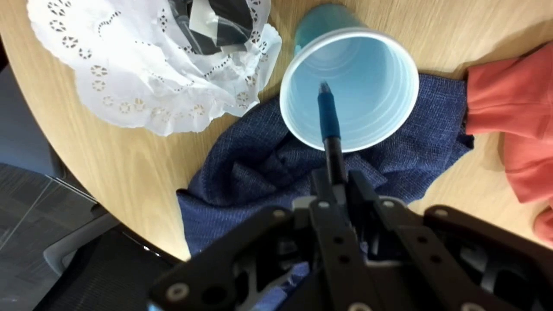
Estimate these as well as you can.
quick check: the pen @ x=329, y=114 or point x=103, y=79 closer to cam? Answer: the pen @ x=329, y=114
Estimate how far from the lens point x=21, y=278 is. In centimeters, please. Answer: around 177.3 cm
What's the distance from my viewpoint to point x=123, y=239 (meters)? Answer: around 0.881 m
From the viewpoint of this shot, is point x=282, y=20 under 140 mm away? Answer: no
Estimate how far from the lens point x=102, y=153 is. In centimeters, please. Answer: around 38.0 cm
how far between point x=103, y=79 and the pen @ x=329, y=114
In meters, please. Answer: around 0.236 m
